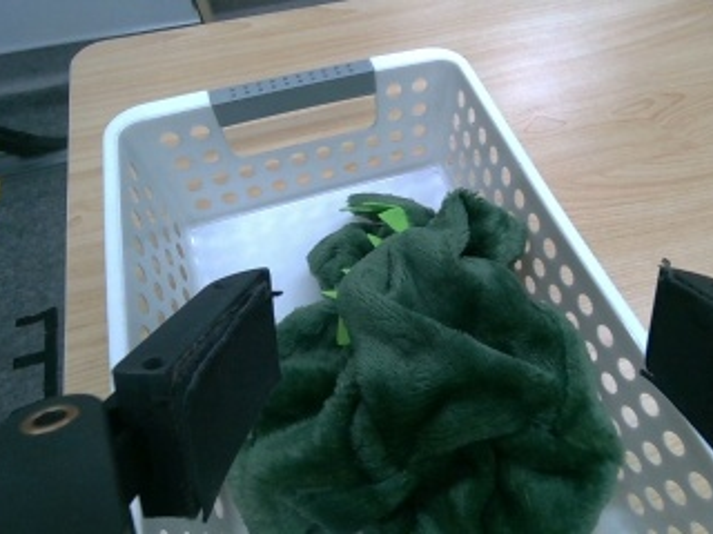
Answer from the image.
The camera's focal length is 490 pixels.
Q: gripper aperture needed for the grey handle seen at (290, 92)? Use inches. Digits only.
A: 0.7
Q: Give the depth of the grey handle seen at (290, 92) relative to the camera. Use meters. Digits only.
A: 0.230
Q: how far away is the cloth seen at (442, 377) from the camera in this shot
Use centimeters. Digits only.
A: 15.0
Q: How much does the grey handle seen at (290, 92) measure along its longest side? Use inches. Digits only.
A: 3.1
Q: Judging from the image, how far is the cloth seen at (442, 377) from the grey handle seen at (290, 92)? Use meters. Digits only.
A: 0.158
